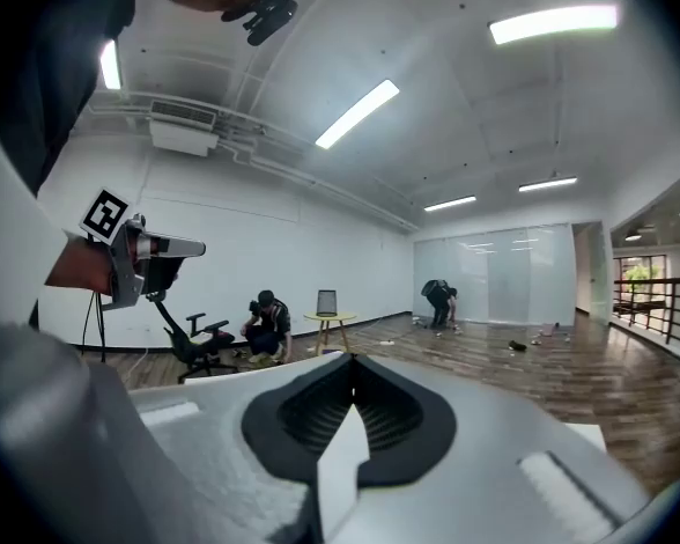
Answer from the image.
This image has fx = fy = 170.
Operator: Let me know the depth of point 369,116.
Robot: About 2.10m from the camera.
Operator: Let me know the depth of point 318,153.
Robot: About 2.63m from the camera.
Operator: Let me know the depth of point 416,127.
Robot: About 2.19m from the camera.
Operator: Let me know the depth of point 330,159.
Robot: About 2.98m from the camera.
Operator: Let me know the depth of point 250,205.
Robot: About 2.49m from the camera.
Operator: Let me know the depth of point 301,237.
Robot: About 3.00m from the camera.
